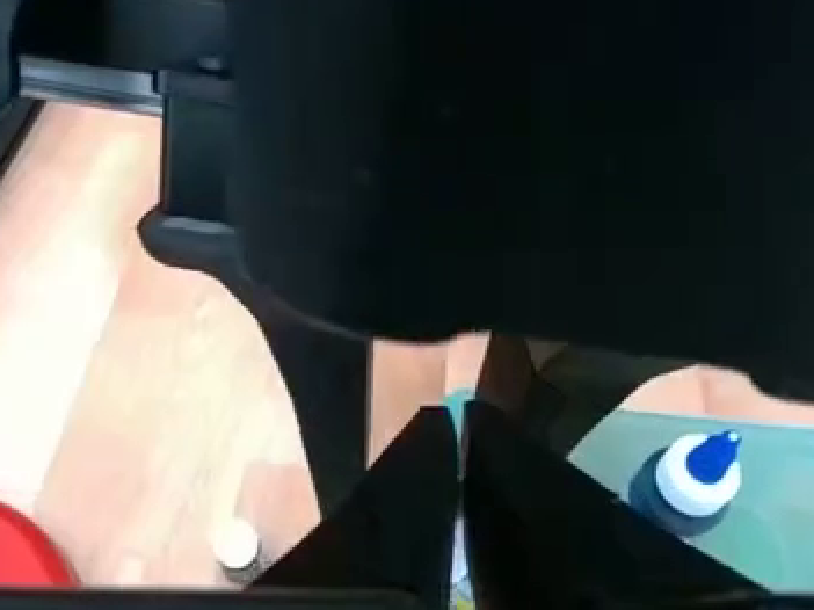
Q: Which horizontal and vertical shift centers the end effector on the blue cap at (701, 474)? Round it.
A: 4 in to the right; 4 in down
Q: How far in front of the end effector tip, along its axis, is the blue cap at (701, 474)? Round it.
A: ~5 in
